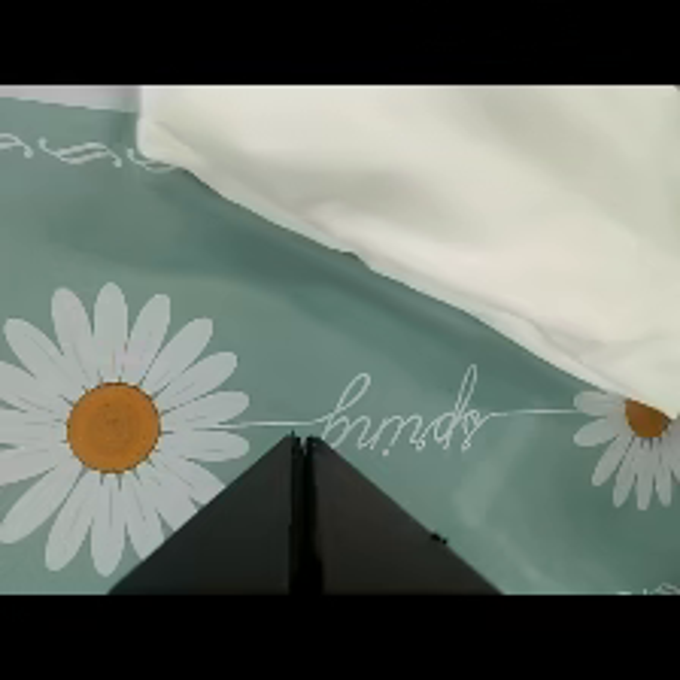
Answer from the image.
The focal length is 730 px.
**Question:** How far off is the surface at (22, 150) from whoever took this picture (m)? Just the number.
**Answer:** 0.291

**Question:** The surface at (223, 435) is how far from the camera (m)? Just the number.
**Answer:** 0.329

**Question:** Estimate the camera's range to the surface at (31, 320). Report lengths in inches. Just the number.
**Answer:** 11.6

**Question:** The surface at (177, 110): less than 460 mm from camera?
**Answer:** yes

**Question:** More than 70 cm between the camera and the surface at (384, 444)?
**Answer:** no

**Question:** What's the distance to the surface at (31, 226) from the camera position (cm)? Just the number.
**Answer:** 29.3

